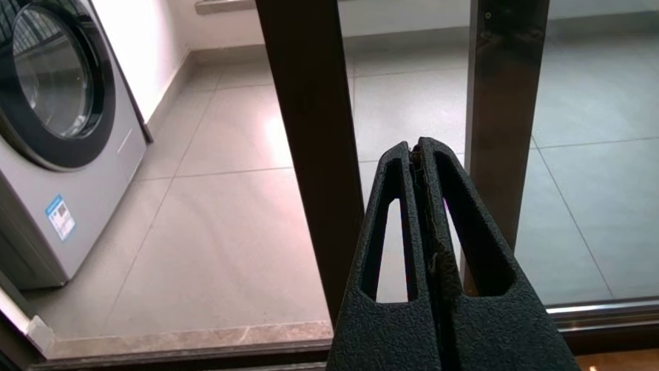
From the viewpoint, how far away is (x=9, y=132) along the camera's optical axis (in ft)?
3.48

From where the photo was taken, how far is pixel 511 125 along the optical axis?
56.1 cm

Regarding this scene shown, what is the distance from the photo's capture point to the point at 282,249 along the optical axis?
4.289ft

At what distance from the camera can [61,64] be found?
1229 mm

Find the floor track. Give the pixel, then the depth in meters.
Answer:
(197,361), 1.037 meters

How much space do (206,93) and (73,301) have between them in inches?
34.30

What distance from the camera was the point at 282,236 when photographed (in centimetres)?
133.8

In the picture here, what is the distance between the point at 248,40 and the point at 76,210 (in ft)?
3.62

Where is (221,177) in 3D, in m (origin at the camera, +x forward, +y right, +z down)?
(1.517, -0.331, -0.026)

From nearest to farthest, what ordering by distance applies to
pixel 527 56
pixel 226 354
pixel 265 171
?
pixel 527 56, pixel 226 354, pixel 265 171

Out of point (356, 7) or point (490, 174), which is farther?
point (356, 7)

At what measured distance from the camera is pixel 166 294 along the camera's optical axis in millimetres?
1246

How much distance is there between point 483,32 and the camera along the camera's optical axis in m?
0.49

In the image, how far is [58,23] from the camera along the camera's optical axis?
47.87 inches

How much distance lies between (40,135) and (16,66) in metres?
0.16

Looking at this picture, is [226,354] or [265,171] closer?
[226,354]

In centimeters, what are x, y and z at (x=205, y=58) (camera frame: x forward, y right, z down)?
(200.3, -50.7, -51.9)

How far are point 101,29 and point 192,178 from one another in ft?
1.59
